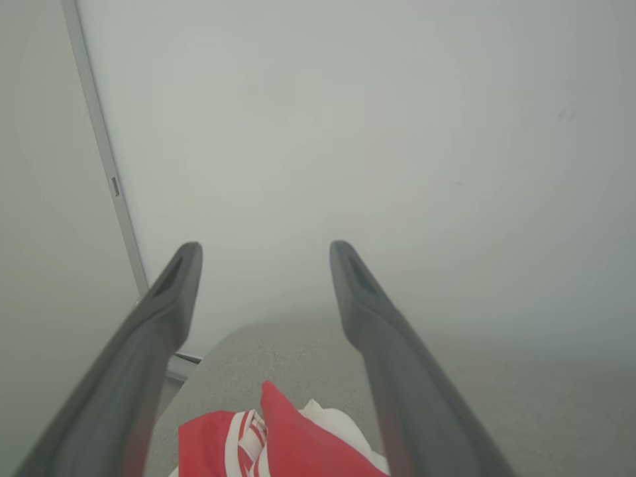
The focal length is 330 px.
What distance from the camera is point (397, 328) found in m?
0.07

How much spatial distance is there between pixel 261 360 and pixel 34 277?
404 mm

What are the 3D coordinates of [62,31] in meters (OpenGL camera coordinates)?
(-0.426, 0.349, -0.466)

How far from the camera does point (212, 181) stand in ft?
1.88

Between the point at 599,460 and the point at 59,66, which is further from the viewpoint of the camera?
the point at 59,66

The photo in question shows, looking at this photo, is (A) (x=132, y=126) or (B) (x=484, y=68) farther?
(A) (x=132, y=126)

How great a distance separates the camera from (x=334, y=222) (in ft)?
1.77

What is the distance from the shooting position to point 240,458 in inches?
8.59

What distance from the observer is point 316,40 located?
0.44 metres

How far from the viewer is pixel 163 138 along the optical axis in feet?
1.86

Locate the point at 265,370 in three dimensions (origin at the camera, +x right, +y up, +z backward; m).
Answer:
(-0.060, -0.151, -0.369)

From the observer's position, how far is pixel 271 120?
50.3cm

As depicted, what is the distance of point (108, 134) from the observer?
59.5 centimetres

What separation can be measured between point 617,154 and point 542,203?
0.312 ft

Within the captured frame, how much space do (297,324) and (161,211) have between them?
38.6cm

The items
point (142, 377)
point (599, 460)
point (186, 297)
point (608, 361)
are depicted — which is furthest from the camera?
point (608, 361)

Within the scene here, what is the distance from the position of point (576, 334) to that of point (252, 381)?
0.48 meters
